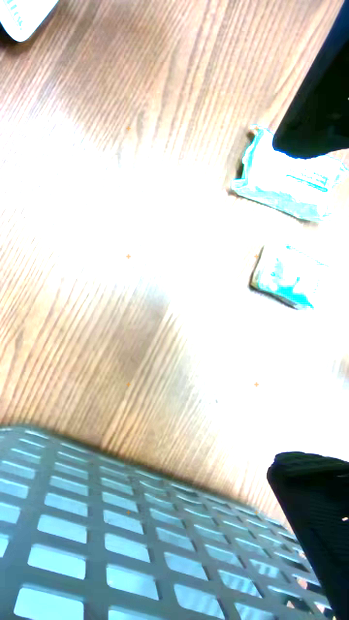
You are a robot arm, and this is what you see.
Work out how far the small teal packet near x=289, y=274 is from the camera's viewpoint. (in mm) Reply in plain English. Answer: In camera coordinates, the small teal packet near x=289, y=274 has a depth of 338 mm.
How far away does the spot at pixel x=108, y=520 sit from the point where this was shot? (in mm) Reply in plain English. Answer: The image puts the spot at pixel x=108, y=520 at a depth of 184 mm.
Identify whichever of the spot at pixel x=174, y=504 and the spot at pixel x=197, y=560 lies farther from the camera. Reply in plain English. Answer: Ranking the spot at pixel x=174, y=504 and the spot at pixel x=197, y=560 by depth, the farther comes out as the spot at pixel x=174, y=504.
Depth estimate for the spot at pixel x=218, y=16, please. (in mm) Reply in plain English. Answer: The estimated depth of the spot at pixel x=218, y=16 from the camera is 347 mm.
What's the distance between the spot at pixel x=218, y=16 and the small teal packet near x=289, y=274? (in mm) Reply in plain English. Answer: The spot at pixel x=218, y=16 and the small teal packet near x=289, y=274 are 298 mm apart.
